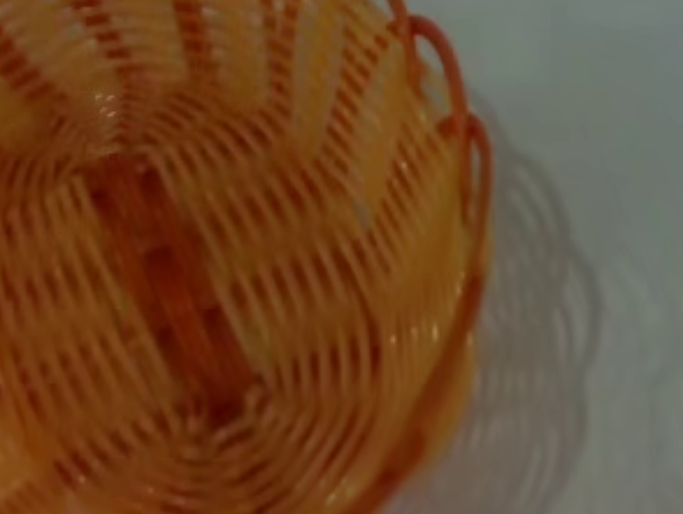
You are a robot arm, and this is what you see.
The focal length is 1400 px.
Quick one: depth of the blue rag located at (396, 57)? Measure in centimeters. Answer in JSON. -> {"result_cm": null}
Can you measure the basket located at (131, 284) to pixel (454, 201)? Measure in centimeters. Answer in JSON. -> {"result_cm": 7.5}
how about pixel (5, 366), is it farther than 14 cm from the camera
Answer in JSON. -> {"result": true}
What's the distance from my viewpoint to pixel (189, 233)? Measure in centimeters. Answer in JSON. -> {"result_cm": 30.5}
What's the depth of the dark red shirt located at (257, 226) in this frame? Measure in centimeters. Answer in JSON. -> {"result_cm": null}
